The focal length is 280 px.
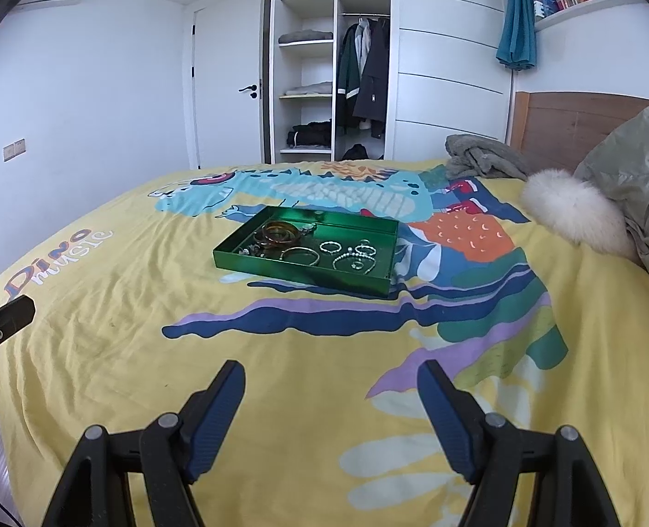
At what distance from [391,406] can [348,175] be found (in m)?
0.885

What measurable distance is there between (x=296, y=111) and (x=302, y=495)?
2143 millimetres

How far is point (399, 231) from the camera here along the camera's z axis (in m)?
0.554

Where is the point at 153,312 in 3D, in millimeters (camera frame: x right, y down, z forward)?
(-266, 71, 375)

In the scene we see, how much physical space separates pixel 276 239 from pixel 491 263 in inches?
15.30

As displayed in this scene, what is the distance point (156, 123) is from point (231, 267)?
2.306 m

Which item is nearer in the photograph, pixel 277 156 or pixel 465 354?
pixel 465 354

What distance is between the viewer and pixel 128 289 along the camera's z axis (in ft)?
1.376

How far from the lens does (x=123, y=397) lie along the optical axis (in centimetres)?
24.2

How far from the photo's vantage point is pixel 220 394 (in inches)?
3.28

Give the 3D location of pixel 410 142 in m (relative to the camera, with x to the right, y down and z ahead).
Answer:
(0.494, -0.712, 1.490)

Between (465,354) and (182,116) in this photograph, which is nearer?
(465,354)

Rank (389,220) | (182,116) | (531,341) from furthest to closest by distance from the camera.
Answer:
(182,116)
(389,220)
(531,341)

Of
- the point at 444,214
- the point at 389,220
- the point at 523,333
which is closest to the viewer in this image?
the point at 523,333

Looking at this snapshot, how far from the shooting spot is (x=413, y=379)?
26.8 cm

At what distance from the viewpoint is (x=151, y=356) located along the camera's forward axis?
0.303 metres

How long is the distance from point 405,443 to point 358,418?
0.051m

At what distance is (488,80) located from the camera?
45.71 inches

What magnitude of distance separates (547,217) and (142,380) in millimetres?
685

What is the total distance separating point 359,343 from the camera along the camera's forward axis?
0.327m

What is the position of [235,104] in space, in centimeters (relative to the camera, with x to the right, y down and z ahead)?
(-72.5, -131.1, 196.3)

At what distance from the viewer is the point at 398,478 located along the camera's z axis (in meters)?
0.180

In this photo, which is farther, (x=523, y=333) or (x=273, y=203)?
(x=273, y=203)
